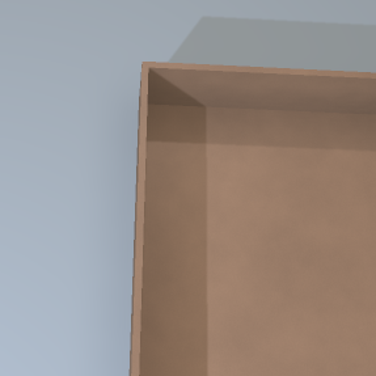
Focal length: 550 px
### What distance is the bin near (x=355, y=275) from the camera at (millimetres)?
378 millimetres.

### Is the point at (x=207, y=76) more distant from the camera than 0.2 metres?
Yes.

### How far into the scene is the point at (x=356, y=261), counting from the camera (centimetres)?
38 centimetres.

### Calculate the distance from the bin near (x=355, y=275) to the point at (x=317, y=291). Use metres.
0.03 metres.

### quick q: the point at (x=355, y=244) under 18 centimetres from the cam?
No.

